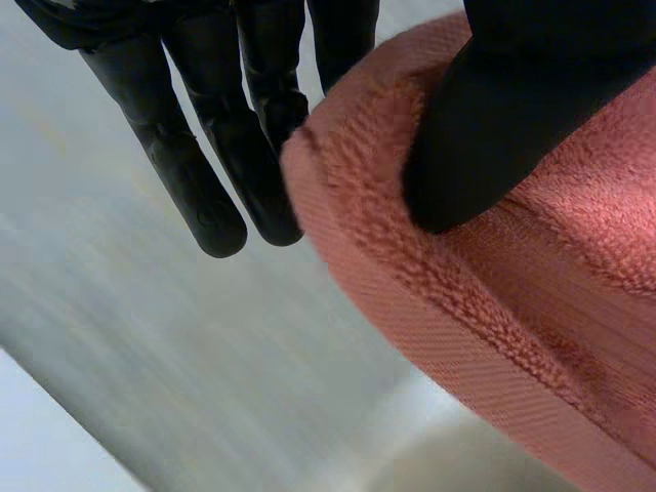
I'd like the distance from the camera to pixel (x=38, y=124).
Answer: About 22.7 in
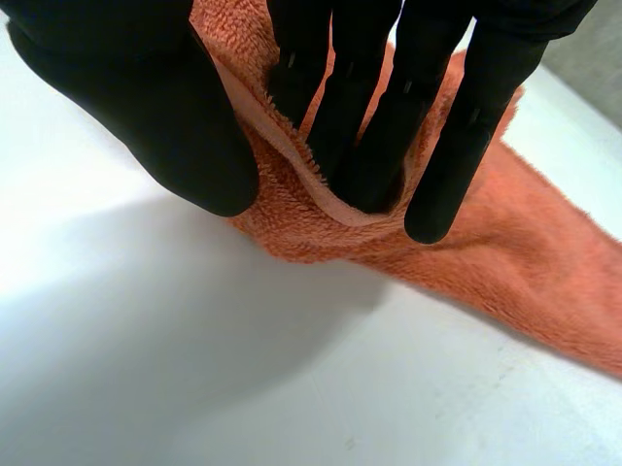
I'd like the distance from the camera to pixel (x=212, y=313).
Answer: About 4.9 in
